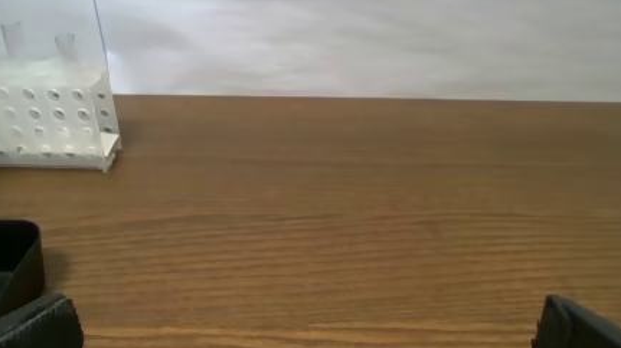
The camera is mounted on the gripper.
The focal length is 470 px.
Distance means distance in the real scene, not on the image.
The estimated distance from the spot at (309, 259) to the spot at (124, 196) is 7 in.
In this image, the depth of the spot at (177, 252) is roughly 14 in.
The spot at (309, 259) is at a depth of 14 in.
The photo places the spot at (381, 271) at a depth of 14 in.
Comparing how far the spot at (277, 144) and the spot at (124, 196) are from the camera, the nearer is the spot at (124, 196).
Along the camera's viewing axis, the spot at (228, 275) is 14 in out.
